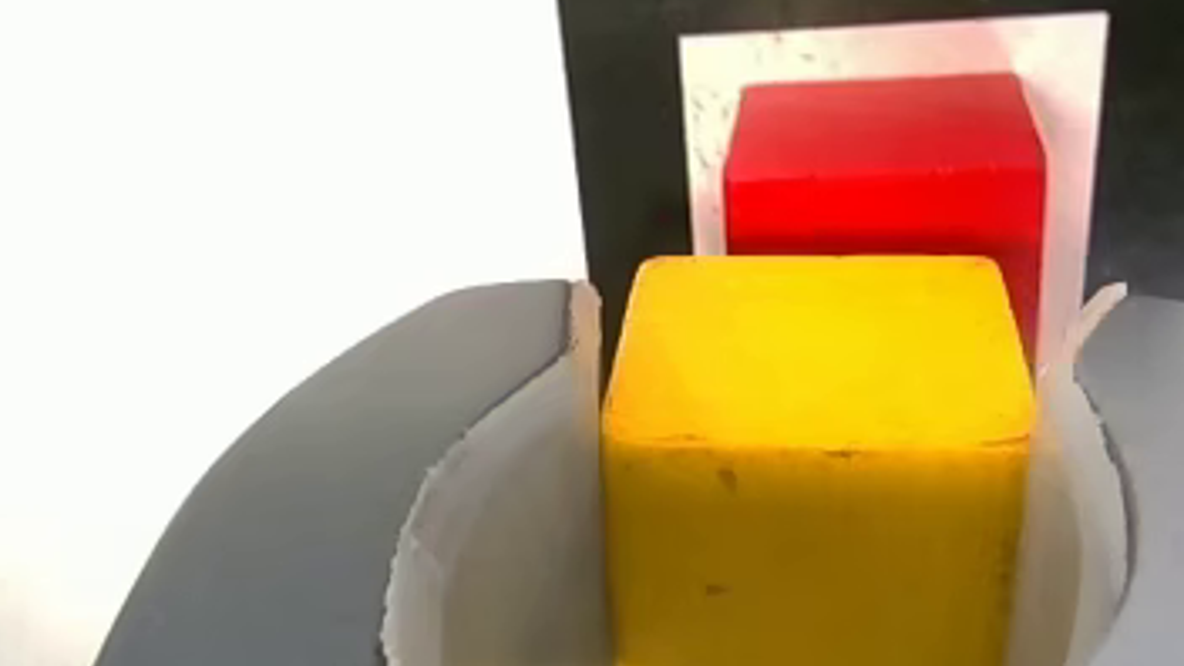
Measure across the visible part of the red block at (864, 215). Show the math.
True size ≈ 3.9 cm
Edges: (728, 215), (1044, 215)
Size in pixels = 1044 − 728 = 316 px
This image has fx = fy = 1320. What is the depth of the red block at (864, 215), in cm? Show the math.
Depth = focal length × true size ÷ size in pixels = 1320 × 3.9 ÷ 316 = 16.3 cm
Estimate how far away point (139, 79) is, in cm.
21.6
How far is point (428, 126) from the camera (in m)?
0.212
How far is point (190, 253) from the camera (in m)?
0.232
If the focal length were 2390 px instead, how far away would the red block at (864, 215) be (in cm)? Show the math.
Depth = focal length × true size ÷ size in pixels = 2390 × 3.9 ÷ 316 = 29.5 cm
